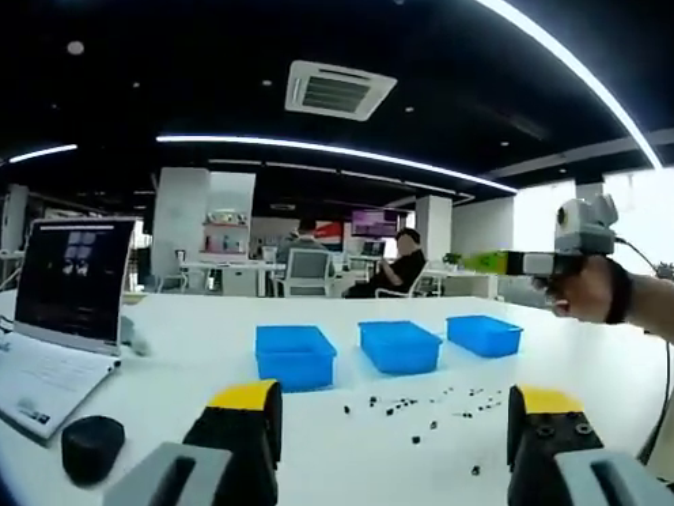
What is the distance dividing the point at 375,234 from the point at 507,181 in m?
2.76

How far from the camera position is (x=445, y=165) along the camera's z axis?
4.38 metres

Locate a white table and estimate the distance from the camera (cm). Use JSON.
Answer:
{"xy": [178, 354], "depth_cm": 46.2}

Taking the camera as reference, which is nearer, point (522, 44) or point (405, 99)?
point (522, 44)

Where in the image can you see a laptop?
[61, 313]

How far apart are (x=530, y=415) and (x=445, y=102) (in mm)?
3154

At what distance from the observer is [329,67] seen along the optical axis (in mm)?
2012

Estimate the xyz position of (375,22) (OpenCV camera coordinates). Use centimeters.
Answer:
(19.1, -168.3, 158.3)

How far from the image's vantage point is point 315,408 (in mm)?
328

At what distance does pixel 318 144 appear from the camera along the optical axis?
381.9 centimetres

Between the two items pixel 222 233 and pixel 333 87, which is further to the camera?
pixel 222 233

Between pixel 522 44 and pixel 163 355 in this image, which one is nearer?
pixel 163 355

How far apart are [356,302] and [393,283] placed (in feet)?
4.54

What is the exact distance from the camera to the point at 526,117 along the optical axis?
243.3 cm

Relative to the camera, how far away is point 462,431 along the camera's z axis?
0.26 meters

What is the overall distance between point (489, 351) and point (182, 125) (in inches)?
162.12

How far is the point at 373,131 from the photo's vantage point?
3.44 metres

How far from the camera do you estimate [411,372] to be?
44.7cm

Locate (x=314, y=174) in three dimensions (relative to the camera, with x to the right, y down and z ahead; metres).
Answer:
(-0.447, -1.451, 5.231)
